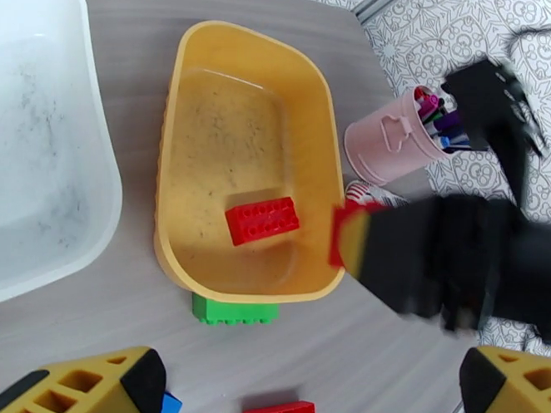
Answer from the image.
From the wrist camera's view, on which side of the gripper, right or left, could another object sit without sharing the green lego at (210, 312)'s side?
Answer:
right
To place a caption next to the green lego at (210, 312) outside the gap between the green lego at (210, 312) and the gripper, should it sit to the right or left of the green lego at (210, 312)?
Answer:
left
